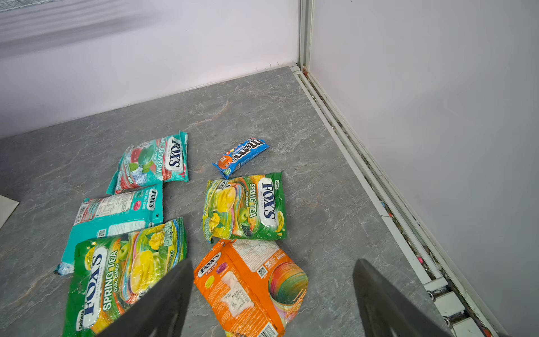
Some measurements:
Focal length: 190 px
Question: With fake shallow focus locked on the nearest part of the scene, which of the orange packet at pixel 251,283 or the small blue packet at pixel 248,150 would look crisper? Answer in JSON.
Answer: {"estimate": "the orange packet"}

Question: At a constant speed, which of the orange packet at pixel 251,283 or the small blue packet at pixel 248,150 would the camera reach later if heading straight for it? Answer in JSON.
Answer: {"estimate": "the small blue packet"}

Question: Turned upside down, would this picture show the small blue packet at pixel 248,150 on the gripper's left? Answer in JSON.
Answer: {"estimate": "no"}

